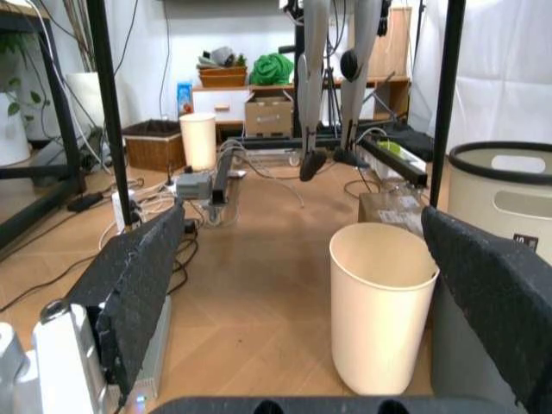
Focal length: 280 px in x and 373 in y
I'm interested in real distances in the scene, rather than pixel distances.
The Euclidean distance from the spot at pixel (42, 257) to the spot at pixel (56, 125) measures 6 feet.
The distance from the camera to the spot at pixel (42, 257) comes out to 4 feet.
The range from the camera to the spot at pixel (498, 67) is 5 feet.
The distance between the lens and the spot at pixel (28, 234) is 4 feet.
